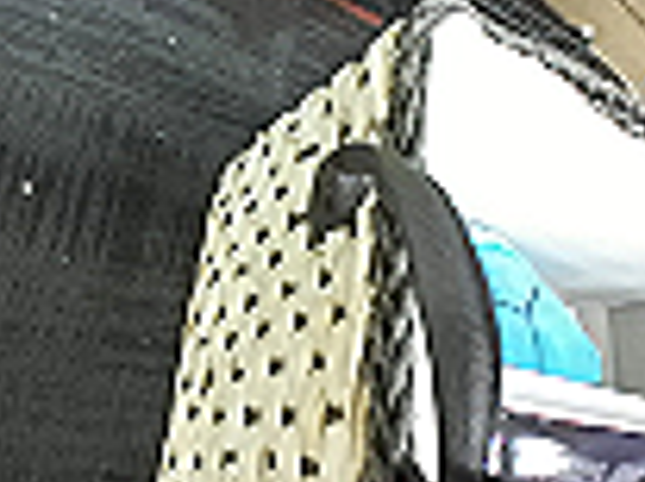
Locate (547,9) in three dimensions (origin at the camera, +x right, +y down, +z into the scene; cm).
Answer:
(25.5, -26.2, 63.5)

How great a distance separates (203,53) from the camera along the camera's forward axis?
24.17 inches

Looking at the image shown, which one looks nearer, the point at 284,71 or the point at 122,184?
the point at 122,184

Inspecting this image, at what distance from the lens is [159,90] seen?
581mm

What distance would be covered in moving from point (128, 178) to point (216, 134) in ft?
0.36

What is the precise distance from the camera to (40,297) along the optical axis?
49.6 centimetres

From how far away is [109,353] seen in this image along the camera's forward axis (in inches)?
20.50

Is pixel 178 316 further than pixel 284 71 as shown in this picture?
No

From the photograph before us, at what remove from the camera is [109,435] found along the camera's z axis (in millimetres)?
510

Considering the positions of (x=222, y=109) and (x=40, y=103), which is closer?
(x=40, y=103)

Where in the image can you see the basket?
[278,328]

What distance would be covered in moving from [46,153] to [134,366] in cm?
21.3

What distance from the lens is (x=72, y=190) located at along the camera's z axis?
1.713 feet

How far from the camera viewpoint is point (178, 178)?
1.901 feet

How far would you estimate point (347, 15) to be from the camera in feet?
2.40

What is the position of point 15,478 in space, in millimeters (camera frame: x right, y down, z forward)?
(-257, 200, 467)

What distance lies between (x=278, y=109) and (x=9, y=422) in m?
0.41

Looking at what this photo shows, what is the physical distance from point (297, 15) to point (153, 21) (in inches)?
7.21
